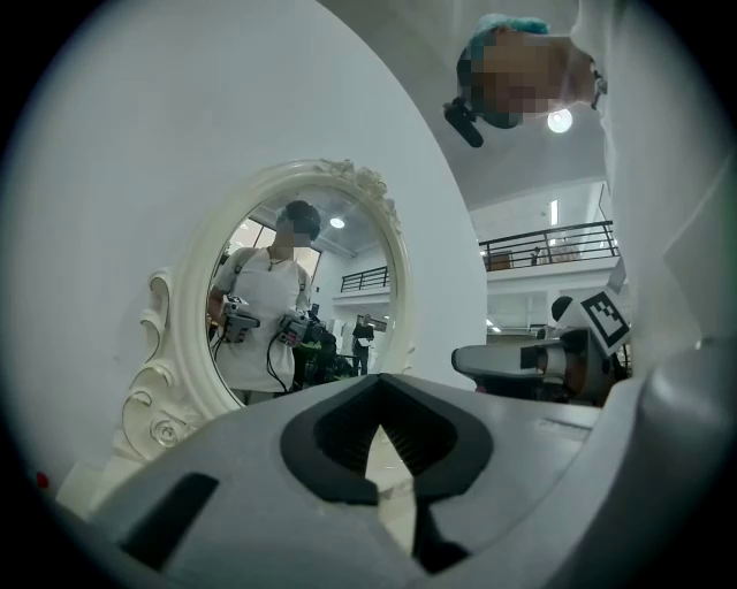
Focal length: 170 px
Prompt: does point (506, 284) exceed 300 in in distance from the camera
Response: No

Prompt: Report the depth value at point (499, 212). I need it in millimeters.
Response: 3840

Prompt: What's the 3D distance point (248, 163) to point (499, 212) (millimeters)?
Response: 5428

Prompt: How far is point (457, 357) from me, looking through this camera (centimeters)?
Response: 15.4

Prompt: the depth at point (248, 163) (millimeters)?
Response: 241

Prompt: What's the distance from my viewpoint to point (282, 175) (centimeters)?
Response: 27.8

